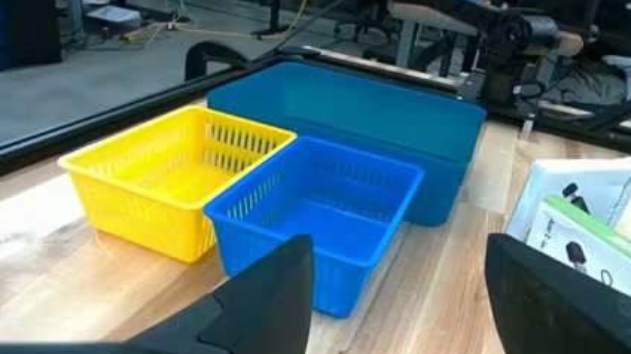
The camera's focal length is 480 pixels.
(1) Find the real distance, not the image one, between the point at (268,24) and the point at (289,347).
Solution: 182.6 inches
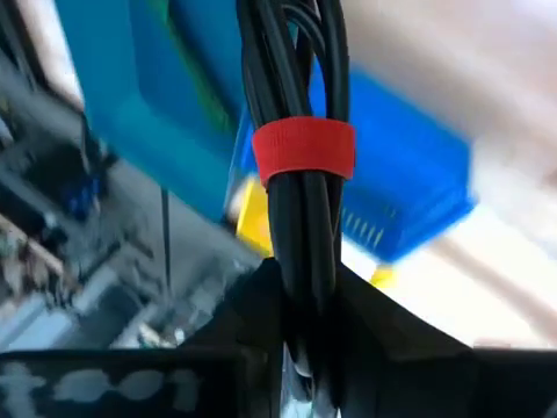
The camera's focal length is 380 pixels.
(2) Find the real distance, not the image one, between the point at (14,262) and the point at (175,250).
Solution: 53.0 inches
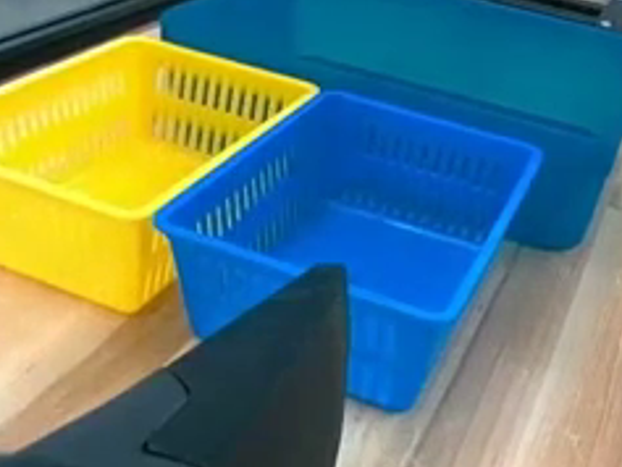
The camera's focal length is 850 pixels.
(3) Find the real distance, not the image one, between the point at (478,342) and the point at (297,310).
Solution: 10.8 inches
